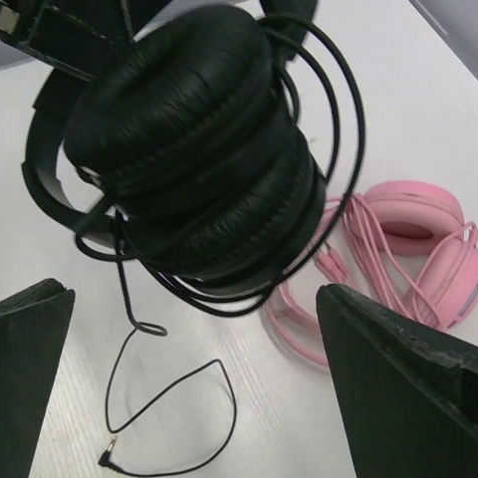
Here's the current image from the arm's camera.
I need to move sideways to line up with the pink headset seen at (418,249), and the move is 23.5 cm to the right.
The approach depth from the fingertips to the pink headset seen at (418,249) is about 20.1 cm.
